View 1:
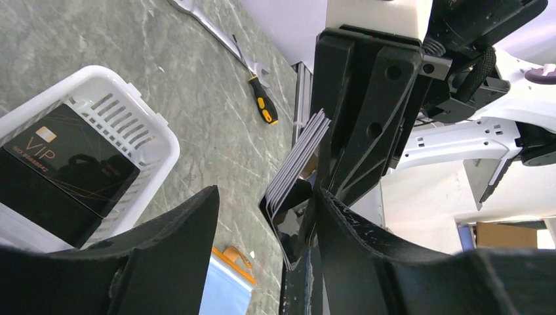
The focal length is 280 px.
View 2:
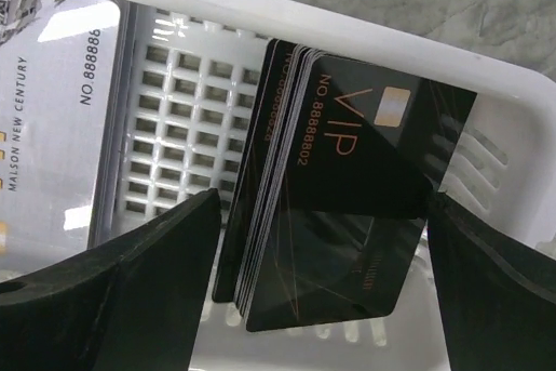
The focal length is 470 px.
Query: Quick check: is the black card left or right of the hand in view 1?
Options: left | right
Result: left
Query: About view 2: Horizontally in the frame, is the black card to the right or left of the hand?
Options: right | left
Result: right
